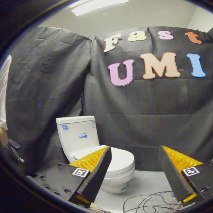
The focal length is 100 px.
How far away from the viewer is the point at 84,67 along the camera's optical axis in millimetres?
1112

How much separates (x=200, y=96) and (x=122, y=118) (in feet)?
2.57

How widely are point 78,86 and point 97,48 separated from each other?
0.67 meters

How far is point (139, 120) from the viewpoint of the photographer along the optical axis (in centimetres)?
84.9

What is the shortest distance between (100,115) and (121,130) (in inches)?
11.72

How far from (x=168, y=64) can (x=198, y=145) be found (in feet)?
3.06

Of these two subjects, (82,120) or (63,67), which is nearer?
(82,120)

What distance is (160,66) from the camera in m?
0.70

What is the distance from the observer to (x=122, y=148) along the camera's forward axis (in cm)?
94.2

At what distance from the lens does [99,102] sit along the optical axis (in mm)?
1094

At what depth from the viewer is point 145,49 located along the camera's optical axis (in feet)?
2.54

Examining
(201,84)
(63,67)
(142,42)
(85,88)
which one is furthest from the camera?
(85,88)

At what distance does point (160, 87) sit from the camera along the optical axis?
0.73m

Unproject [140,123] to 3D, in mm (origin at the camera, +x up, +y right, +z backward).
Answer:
(-185, 308, -844)

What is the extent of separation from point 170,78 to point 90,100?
2.882 feet

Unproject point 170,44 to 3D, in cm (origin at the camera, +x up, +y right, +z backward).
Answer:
(76.4, 56.5, -63.9)

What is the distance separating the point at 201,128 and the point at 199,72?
0.61 m

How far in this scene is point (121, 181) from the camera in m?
0.41

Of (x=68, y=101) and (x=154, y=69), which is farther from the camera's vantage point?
(x=68, y=101)

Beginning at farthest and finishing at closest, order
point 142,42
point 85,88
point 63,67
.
1. point 85,88
2. point 63,67
3. point 142,42

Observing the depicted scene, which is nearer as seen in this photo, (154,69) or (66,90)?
(154,69)

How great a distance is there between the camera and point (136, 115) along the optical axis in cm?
86.8

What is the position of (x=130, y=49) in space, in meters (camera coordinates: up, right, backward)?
(0.723, 0.202, -0.869)
